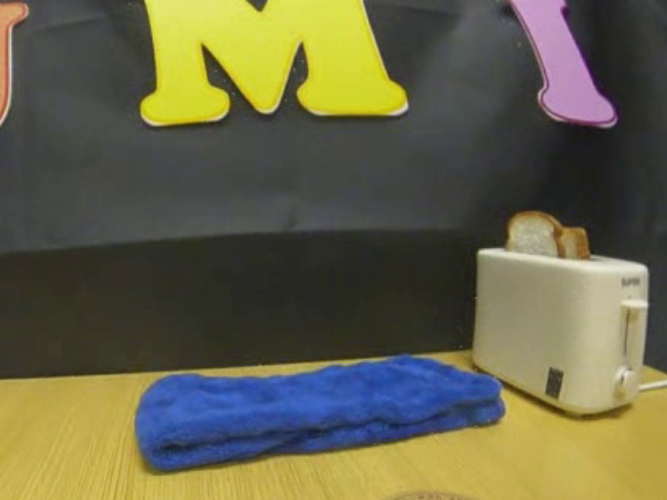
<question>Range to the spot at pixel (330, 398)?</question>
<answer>approximately 16.5 in</answer>
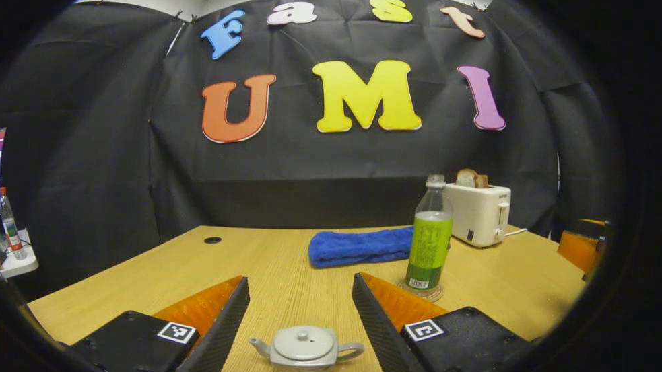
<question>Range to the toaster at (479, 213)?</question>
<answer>approximately 16.2 in</answer>
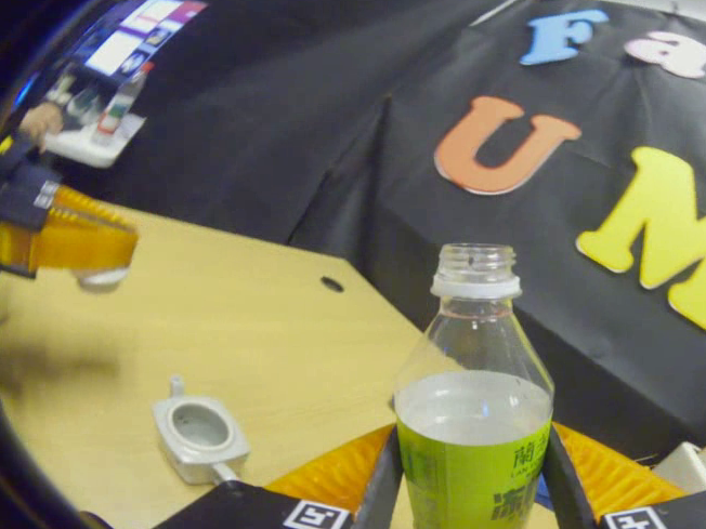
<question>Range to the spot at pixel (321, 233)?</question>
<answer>approximately 44.3 in</answer>
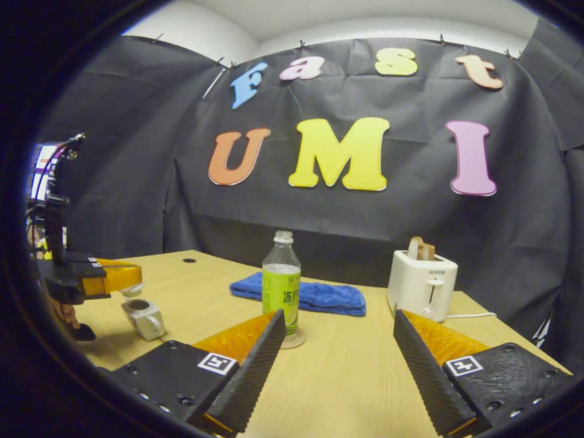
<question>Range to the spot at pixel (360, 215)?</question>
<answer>approximately 25.9 in</answer>
